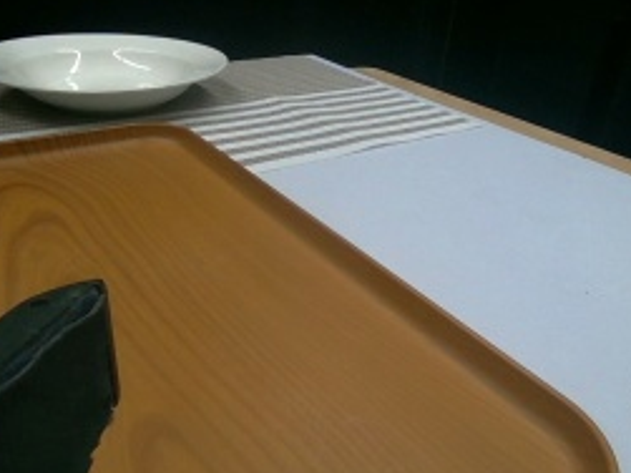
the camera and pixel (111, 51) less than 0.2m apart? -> no
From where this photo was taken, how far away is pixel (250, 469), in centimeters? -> 17.1cm
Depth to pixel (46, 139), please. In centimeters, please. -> 38.0cm
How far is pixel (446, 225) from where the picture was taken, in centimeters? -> 33.5cm
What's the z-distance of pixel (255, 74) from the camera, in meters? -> 0.618m
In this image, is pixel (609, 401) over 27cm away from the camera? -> no
